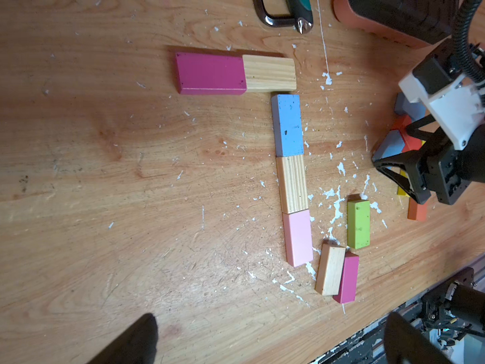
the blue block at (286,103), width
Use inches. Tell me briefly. About 1.2 in.
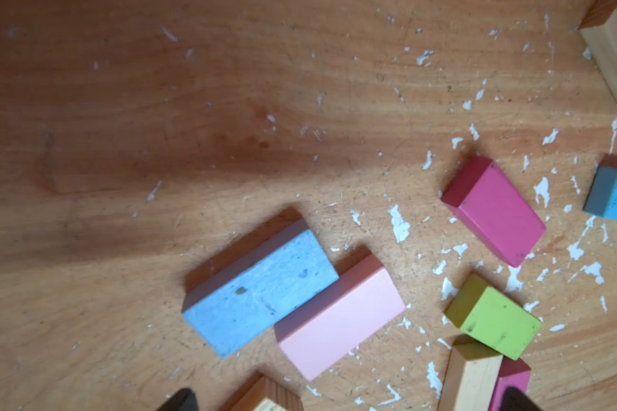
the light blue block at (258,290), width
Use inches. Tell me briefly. About 1.2 in.
